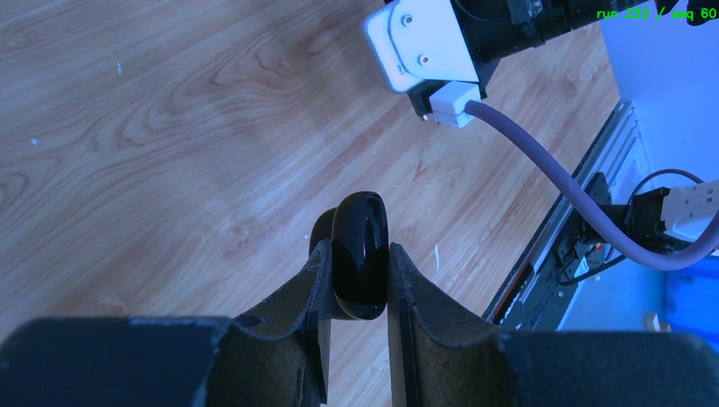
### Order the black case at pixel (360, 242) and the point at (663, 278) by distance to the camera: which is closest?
black case at pixel (360, 242)

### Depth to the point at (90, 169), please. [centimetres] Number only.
22.4

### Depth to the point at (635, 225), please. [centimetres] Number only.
50.4

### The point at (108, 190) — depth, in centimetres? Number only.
23.0

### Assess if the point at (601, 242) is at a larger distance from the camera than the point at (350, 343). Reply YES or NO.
YES

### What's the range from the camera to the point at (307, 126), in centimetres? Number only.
30.9

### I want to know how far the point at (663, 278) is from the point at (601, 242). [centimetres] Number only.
43.0

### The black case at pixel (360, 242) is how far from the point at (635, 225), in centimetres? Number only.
52.5

